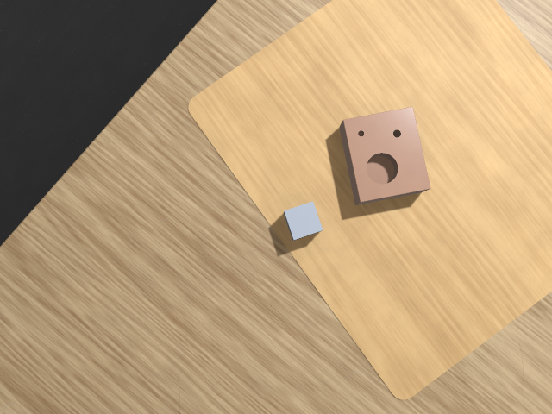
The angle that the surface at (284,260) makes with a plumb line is 90 degrees.
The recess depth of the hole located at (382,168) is 19 millimeters.
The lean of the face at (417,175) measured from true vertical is 90 degrees.
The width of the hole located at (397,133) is 10 millimeters.
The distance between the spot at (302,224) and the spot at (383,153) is 130 millimeters.
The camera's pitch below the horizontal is 85 degrees.
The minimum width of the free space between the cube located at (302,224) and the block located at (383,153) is 52 millimeters.
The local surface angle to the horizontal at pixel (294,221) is 0 degrees.
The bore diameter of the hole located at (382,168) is 38 millimeters.
